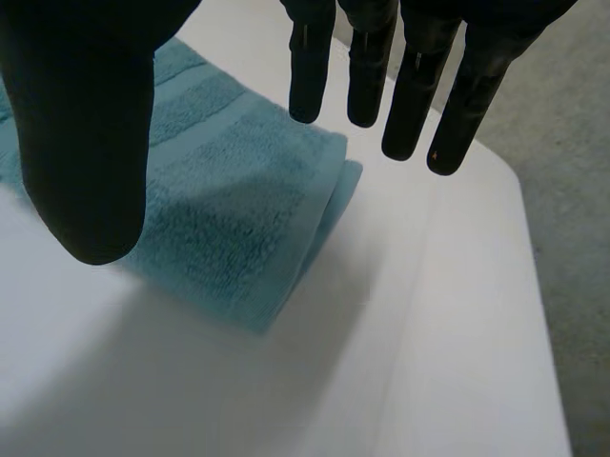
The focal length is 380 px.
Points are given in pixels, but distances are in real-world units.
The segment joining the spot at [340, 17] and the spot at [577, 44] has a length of 33.4 cm.
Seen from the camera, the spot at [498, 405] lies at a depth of 22.5 cm.
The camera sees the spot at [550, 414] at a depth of 24.7 cm.
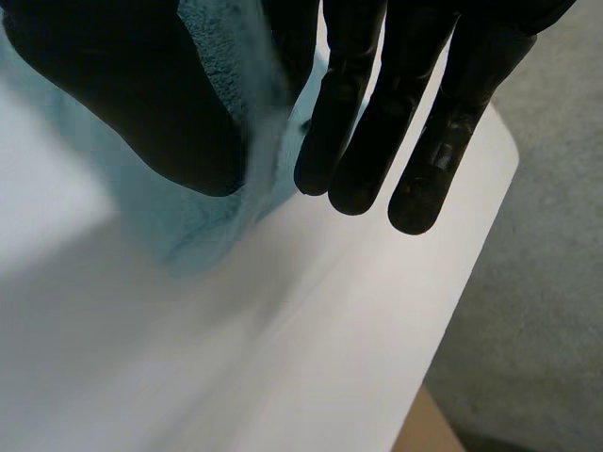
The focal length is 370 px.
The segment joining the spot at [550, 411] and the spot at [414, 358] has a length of 87.6 cm.
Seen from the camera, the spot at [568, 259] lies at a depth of 70.7 cm.
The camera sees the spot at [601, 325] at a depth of 73.7 cm.
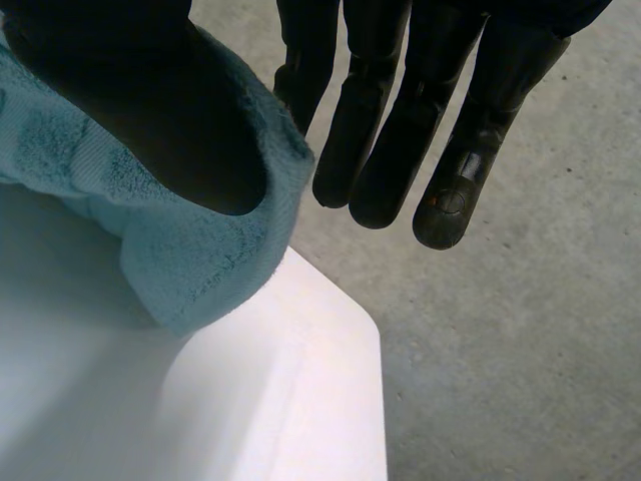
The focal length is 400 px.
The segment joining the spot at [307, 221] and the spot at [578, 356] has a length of 52.0 cm.
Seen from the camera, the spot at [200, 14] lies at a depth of 58.5 cm.
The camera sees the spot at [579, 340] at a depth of 66.6 cm.
